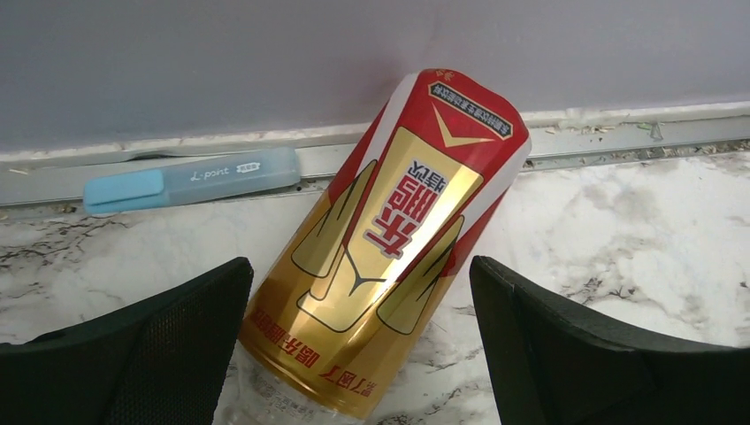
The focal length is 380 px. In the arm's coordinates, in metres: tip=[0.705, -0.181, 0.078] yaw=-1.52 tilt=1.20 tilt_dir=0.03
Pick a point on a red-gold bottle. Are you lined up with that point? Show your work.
Red-gold bottle: at (352, 289)
Where the gripper would land, going straight down: (359, 265)
Error right in the image: about -0.003 m
Error up in the image: about -0.012 m
Image right, in the arm's axes = (cos(yaw), sin(yaw)) = (cos(-1.52), sin(-1.52)) = (0.051, -0.999)
Image up, in the arm's axes = (-sin(yaw), cos(yaw)) = (0.999, 0.051)
Move = error right * image right + error up * image up = -0.003 * (0.051, -0.999) + (-0.012) * (0.999, 0.051) = (-0.012, 0.002) m
Target = tip + move = (0.705, -0.181) + (-0.012, 0.002) = (0.693, -0.179) m
Length of the move = sqrt((-0.012)^2 + 0.002^2) = 0.012 m
Lined up (within 0.02 m)? 0.012 < 0.02, so yes
